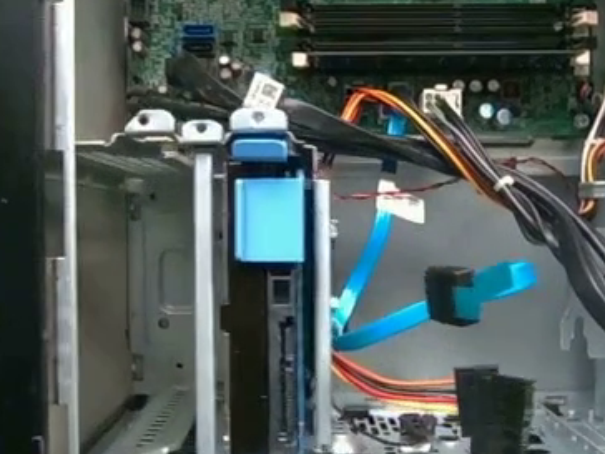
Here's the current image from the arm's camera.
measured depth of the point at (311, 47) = 33.5 centimeters
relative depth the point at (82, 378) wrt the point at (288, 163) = 4.9 centimeters
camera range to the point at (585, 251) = 26.0 centimeters
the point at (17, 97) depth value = 18.9 centimeters
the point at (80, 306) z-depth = 27.2 centimeters
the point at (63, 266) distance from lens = 19.7 centimeters
